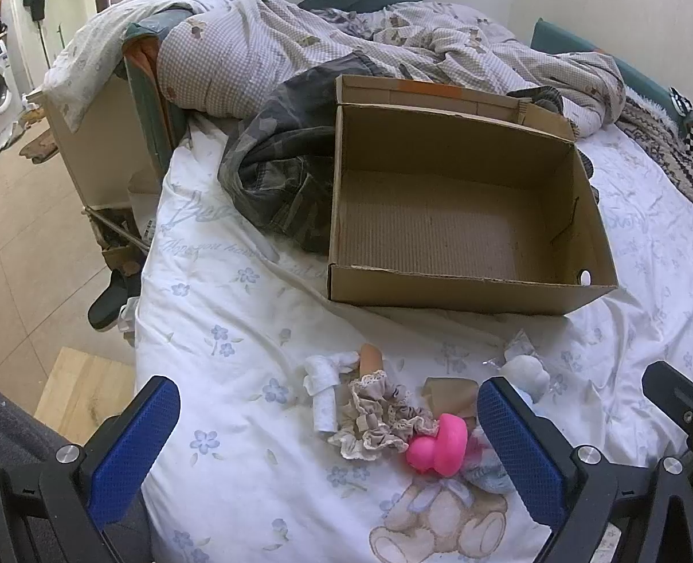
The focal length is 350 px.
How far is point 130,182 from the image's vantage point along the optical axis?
0.81 meters

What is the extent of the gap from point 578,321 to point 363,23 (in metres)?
1.27

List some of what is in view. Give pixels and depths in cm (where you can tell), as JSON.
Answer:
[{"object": "pink squishy toy", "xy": [433, 452], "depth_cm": 23.2}, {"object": "beige lace scrunchie", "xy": [379, 414]}, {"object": "crumpled quilt", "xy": [333, 39]}, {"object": "tiled floor", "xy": [18, 239]}, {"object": "empty cardboard box", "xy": [453, 222], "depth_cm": 39.9}, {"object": "white rolled sock", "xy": [324, 388], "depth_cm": 25.5}]

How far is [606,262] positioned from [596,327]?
10.1cm

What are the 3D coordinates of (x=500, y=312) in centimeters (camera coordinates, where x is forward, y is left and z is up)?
(34.4, -16.1, -3.2)

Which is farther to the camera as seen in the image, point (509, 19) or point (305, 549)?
point (509, 19)

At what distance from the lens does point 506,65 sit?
583 millimetres

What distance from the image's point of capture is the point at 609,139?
0.76 meters

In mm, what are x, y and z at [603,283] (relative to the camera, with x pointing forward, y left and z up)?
(293, -264, -4)

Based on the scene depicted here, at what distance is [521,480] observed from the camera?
0.07 metres

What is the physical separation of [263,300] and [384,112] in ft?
0.74

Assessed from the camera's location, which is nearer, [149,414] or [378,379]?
[149,414]

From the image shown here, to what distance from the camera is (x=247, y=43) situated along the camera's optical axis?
48.7cm

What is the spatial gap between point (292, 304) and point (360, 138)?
0.19m

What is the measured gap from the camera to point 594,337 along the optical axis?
339mm

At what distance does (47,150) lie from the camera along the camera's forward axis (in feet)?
4.42

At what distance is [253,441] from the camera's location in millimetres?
249

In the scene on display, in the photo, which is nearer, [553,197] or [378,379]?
[378,379]
